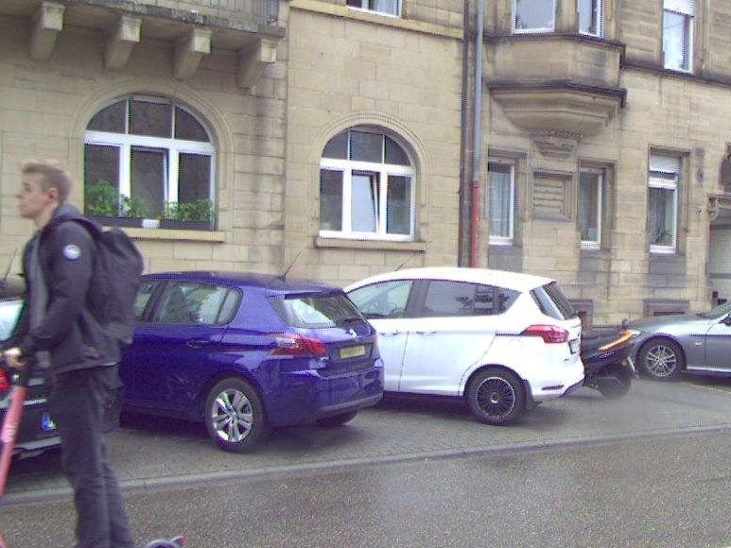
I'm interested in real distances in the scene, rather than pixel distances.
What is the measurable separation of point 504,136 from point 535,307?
8.16m

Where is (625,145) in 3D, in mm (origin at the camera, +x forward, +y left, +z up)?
(18996, -5338, 2537)

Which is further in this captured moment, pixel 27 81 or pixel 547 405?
pixel 27 81

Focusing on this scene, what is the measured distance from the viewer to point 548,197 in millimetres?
18239

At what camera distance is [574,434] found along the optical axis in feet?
31.0

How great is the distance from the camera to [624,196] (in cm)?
1905

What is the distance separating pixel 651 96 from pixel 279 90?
29.0 ft

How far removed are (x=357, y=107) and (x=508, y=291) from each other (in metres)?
6.80

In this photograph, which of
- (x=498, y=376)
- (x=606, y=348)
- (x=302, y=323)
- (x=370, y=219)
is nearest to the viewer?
(x=302, y=323)

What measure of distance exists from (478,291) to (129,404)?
20.2ft

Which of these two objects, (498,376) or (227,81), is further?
(227,81)

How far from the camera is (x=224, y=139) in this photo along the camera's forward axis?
46.5 feet

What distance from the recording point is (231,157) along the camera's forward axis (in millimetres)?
14161

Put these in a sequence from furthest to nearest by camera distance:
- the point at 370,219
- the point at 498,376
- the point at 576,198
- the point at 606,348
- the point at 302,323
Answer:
1. the point at 576,198
2. the point at 370,219
3. the point at 606,348
4. the point at 498,376
5. the point at 302,323

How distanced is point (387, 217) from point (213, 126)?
13.2ft

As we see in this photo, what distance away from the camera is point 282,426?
348 inches

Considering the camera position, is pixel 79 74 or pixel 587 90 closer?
pixel 79 74

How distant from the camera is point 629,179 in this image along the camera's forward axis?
19152 millimetres

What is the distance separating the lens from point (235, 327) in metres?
8.02

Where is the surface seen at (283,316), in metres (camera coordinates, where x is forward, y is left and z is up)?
(8.08, 0.71, -0.36)

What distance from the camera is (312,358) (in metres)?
7.95

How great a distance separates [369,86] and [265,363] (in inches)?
351

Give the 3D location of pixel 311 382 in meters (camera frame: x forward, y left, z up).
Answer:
(7.99, 0.46, -0.90)
